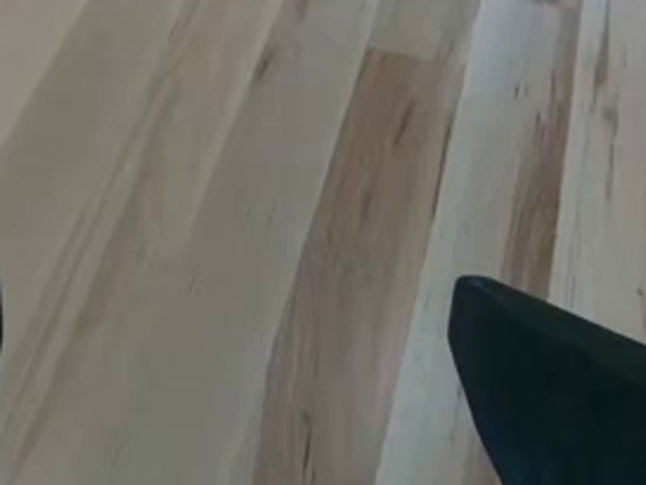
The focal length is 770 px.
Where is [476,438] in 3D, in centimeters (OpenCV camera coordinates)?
(4.9, 6.5, 27.5)

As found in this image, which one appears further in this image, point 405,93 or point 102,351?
point 405,93

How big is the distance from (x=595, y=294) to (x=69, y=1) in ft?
0.869

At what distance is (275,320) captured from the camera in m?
0.287

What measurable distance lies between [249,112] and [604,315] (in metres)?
0.157

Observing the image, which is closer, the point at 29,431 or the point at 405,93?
the point at 29,431

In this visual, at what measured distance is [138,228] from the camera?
0.984 ft

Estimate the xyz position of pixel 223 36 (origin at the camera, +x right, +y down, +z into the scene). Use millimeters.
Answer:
(-46, -96, 352)

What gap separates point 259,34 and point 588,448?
298 mm

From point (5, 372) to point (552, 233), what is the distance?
21.2 cm

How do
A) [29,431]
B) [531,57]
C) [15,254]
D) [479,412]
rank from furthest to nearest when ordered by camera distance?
[531,57] → [15,254] → [29,431] → [479,412]

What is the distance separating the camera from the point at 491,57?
0.358m

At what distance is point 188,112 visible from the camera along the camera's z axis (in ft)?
1.081

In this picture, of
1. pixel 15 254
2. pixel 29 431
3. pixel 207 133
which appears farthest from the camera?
pixel 207 133

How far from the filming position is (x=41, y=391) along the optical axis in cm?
26.4

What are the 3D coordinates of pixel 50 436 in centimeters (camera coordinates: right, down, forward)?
(-9.4, 6.7, 25.8)

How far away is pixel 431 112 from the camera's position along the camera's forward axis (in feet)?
1.116

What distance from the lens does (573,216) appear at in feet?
1.051

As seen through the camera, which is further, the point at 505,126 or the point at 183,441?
the point at 505,126

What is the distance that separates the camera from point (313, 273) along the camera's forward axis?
29.8cm

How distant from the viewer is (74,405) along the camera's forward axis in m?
0.264

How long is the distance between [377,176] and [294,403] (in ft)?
0.331
